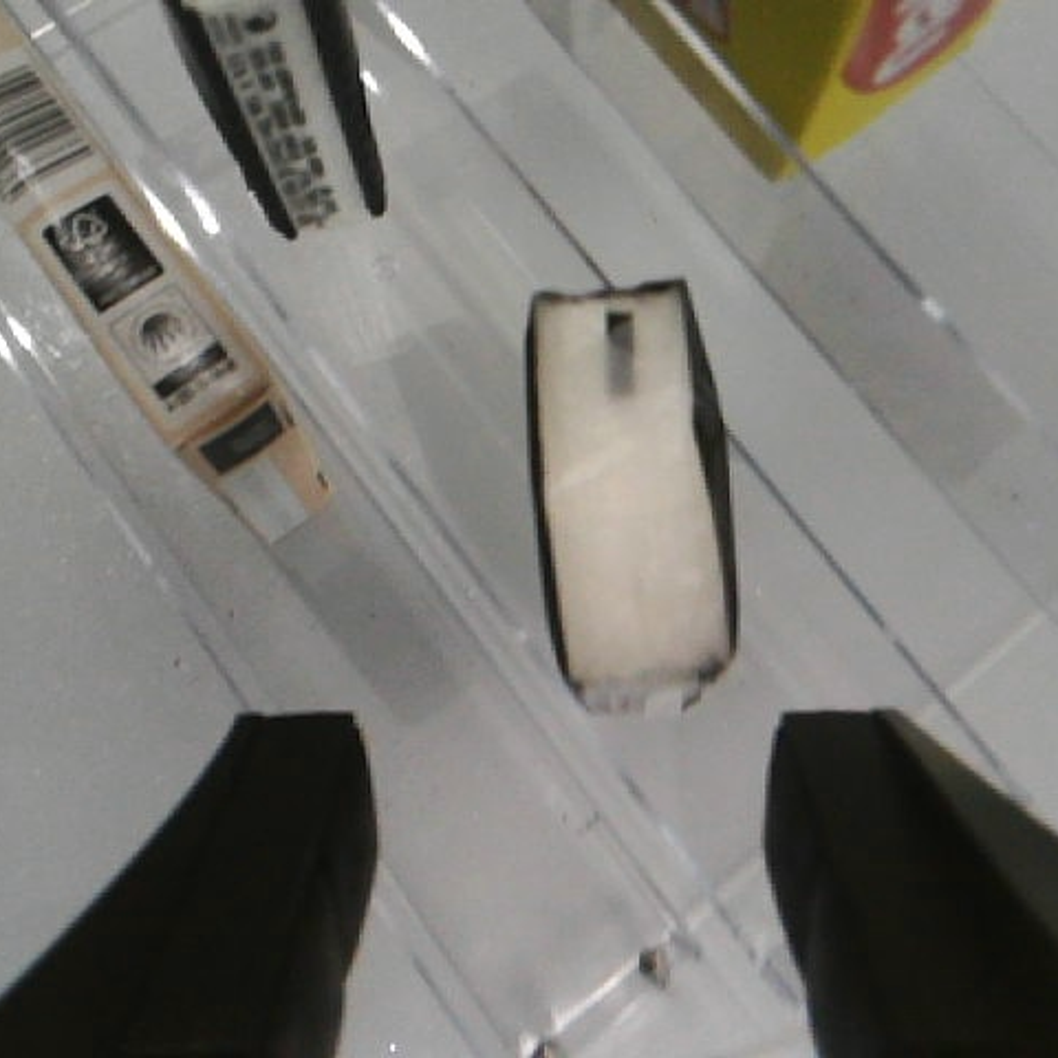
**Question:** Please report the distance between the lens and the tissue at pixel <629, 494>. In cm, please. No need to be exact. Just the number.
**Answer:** 15

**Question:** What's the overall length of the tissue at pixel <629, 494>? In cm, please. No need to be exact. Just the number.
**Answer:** 6

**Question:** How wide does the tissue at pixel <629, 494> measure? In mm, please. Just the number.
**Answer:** 28

